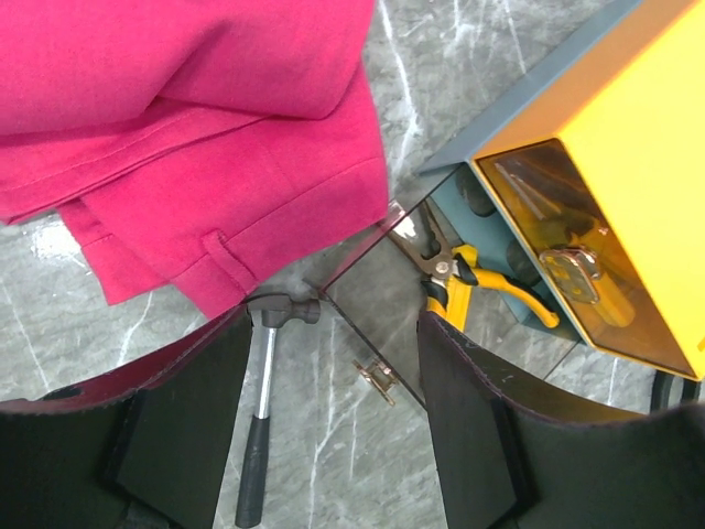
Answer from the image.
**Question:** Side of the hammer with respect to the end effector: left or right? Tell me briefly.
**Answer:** My answer: left.

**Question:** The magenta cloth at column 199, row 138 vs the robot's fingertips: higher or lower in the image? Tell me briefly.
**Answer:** The magenta cloth at column 199, row 138 is higher in the image.

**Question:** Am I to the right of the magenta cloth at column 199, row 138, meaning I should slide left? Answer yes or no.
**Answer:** Yes.

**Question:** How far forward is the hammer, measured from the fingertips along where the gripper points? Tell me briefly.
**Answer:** 8.1 centimeters ahead.

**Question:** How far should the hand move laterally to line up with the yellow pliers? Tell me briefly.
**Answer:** 7.8 centimeters right or so.

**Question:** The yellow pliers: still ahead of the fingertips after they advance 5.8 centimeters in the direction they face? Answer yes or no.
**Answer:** Yes.

